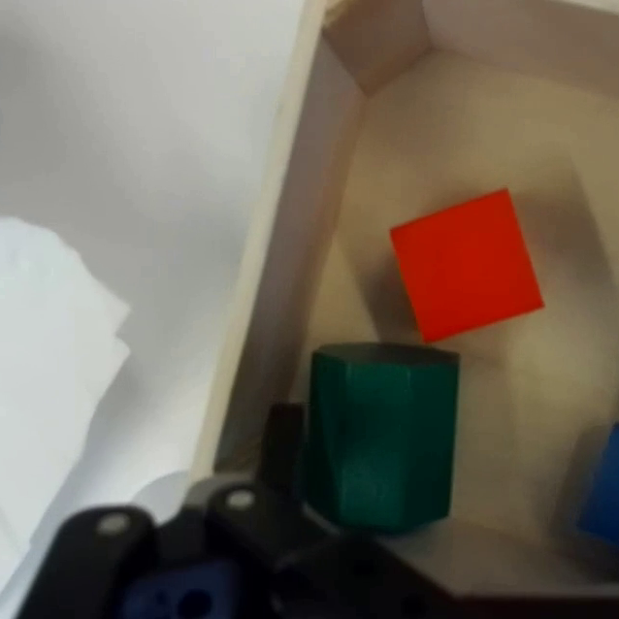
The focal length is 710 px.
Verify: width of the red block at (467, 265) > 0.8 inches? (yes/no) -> Yes
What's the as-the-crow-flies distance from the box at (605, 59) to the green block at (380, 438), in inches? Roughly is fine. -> 4 inches
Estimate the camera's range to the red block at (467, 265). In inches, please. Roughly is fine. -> 7 inches
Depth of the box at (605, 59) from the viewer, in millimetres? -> 168 millimetres
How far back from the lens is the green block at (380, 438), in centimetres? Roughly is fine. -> 17 centimetres
